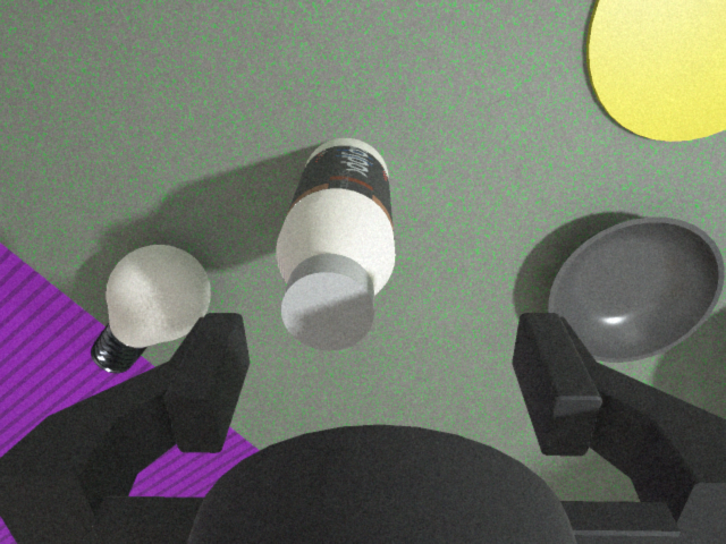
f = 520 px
<question>I want to know how far the coaster at 660,66 is from the camera. (Unit: centimetres) A rough figure will do.</question>
<answer>25</answer>
<question>Tell me the distance from the camera to the point at 670,357. (Unit: centimetres) A rough figure will do.</question>
<answer>34</answer>
<question>Identify whichever of the bottle at 336,245 and the point at 573,214 lies farther from the camera.</question>
<answer>point at 573,214</answer>
